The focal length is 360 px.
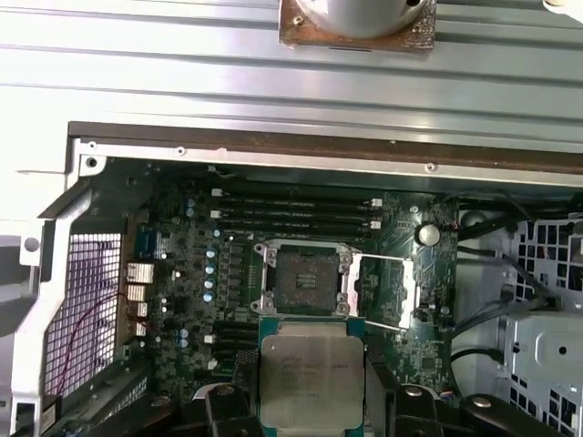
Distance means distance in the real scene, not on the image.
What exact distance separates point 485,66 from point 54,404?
0.465 meters

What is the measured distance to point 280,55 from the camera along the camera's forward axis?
37.3 cm

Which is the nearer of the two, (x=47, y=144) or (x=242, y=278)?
(x=47, y=144)

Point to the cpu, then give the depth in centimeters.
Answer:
(310,378), 14.9 centimeters

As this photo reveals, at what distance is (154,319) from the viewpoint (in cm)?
34.0

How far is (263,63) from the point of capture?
0.373 m

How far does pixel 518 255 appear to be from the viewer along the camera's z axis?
0.348 metres

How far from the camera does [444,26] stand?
373 mm

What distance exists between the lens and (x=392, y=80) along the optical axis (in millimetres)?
372

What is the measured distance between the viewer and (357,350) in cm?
15.0

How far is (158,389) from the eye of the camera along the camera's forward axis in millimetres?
341

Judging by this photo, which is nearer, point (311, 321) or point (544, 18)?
point (311, 321)

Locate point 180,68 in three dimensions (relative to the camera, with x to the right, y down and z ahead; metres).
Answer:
(-0.113, -0.160, 0.373)

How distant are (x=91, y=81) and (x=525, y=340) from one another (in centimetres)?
45.9

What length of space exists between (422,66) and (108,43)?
1.075 feet

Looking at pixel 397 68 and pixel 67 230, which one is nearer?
pixel 67 230

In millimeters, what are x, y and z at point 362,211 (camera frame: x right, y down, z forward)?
(68, -10, 343)

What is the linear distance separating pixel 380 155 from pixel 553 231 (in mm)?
210
